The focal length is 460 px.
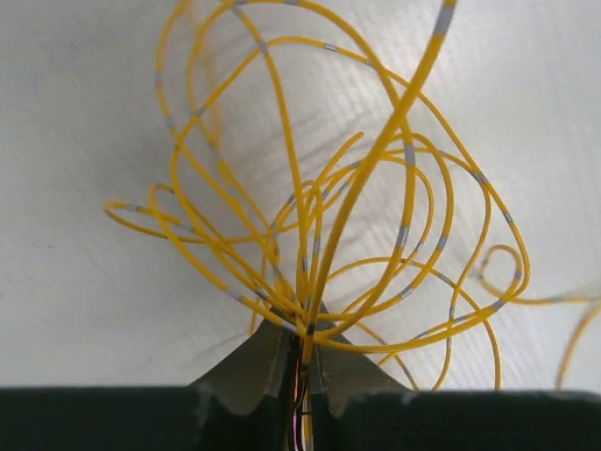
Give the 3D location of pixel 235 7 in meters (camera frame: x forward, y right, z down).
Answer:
(0.140, -0.019, -0.065)

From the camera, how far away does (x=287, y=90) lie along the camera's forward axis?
148 mm

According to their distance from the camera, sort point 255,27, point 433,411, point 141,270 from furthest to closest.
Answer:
point 141,270 → point 255,27 → point 433,411

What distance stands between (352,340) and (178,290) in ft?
0.226

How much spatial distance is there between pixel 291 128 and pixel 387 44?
0.039 metres

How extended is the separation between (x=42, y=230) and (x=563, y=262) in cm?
19.0

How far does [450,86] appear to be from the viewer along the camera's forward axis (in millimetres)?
149

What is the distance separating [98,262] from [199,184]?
0.155ft

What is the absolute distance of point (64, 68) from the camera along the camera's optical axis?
0.468ft

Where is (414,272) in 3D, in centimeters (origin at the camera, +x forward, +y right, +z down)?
(16.7, 4.2, 1.7)

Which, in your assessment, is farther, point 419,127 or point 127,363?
point 127,363

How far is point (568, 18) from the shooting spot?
0.144 meters

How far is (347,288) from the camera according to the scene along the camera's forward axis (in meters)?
0.170

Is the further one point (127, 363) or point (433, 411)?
point (127, 363)

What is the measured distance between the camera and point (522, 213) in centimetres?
16.4

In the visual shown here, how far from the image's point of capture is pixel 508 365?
0.185m

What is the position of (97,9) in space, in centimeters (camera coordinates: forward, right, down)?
(13.8, -6.0, -6.3)

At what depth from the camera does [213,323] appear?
6.77 inches

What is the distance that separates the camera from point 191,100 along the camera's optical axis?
14.7 centimetres

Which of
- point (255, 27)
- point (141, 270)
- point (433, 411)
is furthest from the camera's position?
point (141, 270)

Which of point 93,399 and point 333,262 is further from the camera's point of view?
point 333,262

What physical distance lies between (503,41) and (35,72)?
5.74 inches
